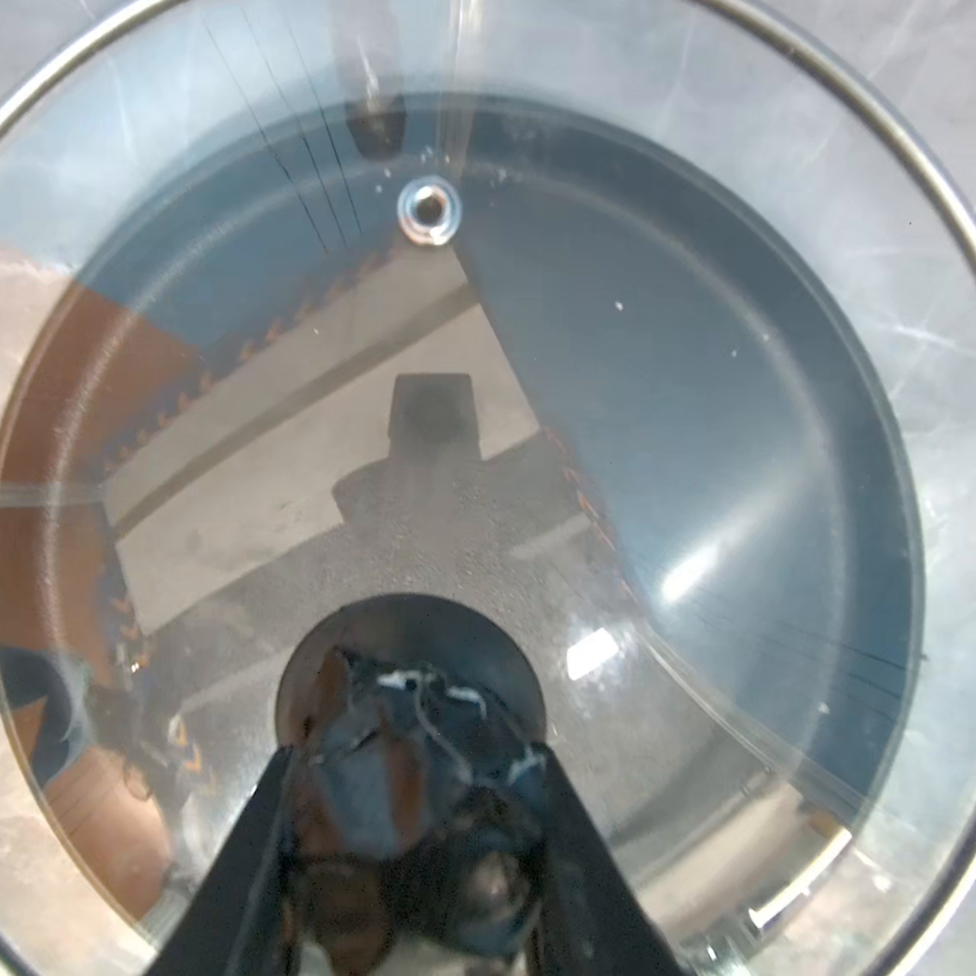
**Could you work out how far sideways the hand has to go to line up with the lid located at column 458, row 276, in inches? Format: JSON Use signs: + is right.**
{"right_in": 0.4}

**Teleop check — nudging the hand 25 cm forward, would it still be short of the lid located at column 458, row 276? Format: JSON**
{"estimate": false}

